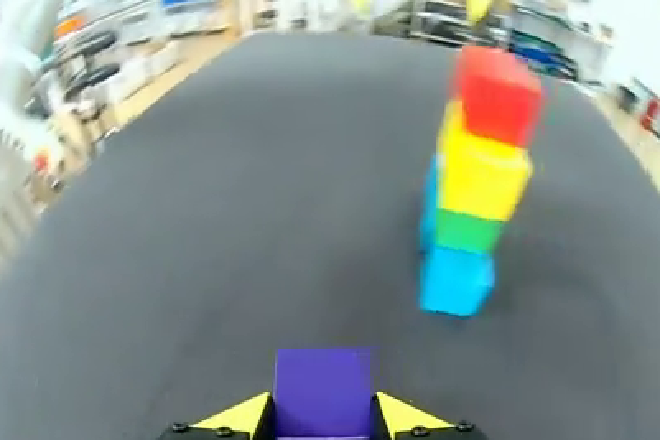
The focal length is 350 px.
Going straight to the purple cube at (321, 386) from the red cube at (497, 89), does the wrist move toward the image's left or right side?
left
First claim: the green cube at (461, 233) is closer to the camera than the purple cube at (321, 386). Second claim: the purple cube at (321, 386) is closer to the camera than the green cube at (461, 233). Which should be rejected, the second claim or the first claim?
the first claim
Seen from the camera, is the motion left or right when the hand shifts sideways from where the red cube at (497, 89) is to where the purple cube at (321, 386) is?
left
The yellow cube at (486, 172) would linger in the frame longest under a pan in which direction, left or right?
right
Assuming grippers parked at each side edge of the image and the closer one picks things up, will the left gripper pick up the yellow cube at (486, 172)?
no
